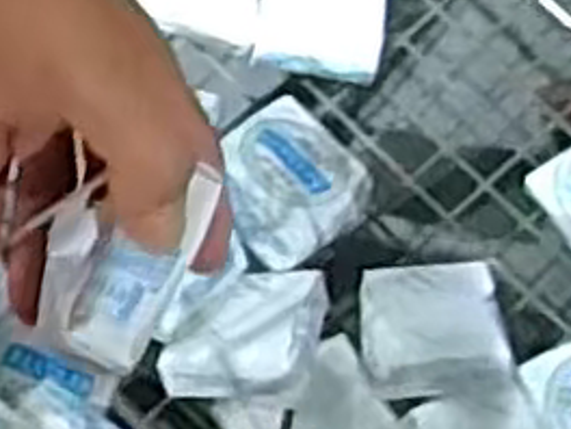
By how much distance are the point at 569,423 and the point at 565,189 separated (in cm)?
11.1

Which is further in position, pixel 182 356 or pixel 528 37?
pixel 528 37

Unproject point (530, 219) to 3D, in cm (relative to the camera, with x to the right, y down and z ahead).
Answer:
(11.5, 0.3, 69.4)

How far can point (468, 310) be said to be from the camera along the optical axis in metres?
0.657

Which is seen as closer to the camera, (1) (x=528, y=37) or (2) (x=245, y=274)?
(2) (x=245, y=274)

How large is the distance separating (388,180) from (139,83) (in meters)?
0.309

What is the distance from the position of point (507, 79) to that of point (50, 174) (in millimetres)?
318

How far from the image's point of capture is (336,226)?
2.204 ft

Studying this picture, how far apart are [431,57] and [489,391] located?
180mm

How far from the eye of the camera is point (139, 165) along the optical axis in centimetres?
40.1

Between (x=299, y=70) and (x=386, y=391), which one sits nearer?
(x=386, y=391)

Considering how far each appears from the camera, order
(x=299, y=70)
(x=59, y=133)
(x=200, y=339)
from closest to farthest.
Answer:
(x=59, y=133) < (x=200, y=339) < (x=299, y=70)

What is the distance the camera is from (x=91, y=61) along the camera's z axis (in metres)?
0.403

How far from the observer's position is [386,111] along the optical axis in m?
0.723

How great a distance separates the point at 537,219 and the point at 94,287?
1.092 feet

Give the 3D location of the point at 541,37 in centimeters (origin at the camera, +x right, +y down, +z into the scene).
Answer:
(12.8, -8.8, 74.2)

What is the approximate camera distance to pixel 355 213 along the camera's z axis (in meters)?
0.686

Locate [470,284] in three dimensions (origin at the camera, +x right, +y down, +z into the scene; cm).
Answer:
(8.3, 3.2, 66.7)

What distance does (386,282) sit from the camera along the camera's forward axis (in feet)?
2.193

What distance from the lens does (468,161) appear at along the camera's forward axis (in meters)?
0.710

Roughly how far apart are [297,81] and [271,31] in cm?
2.8

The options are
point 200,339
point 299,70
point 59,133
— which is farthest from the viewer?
point 299,70

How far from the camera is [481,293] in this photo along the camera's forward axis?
2.179 feet
